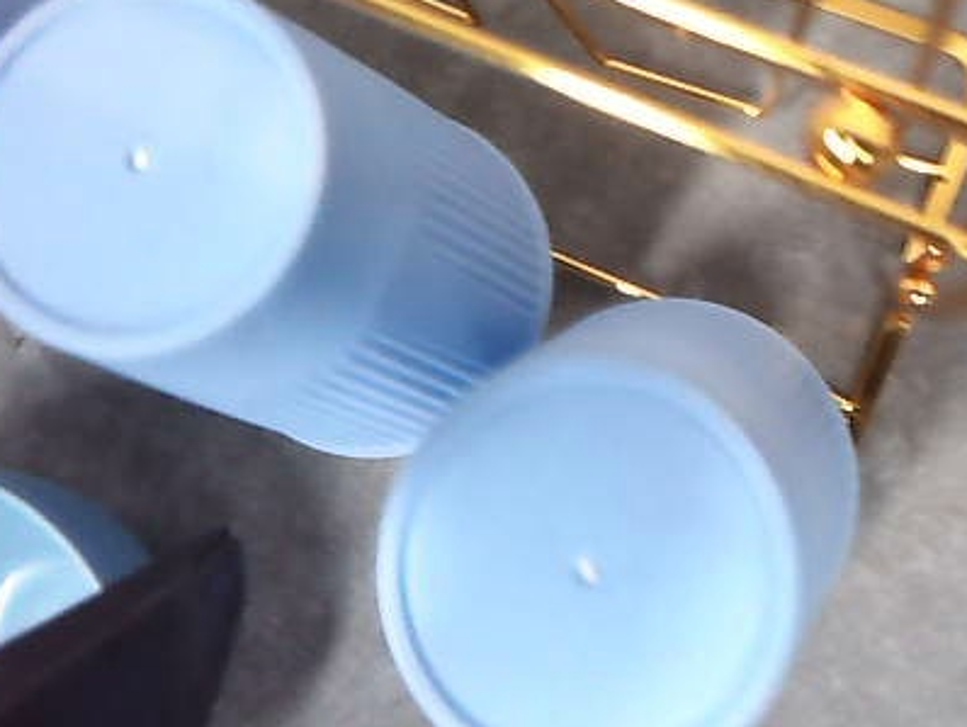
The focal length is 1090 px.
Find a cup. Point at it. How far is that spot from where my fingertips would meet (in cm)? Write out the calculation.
Where the fingertips would meet: pixel (655, 561), depth ≈ 12.3 cm
Cup: pixel (613, 538), depth ≈ 14.3 cm
Forward = object depth − fingertip depth = 14.3 − 12.3 = 2.0 cm
Right of the fingertips ≈ -0.5 cm
Down from the fingertips ≈ 0.2 cm
Total distance = √(forward² + right² + down²) = √(2.0² + (-0.5)² + 0.2²) = 2.1 cm
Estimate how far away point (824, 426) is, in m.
0.204
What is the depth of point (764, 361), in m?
0.189
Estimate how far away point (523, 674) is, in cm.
14.3
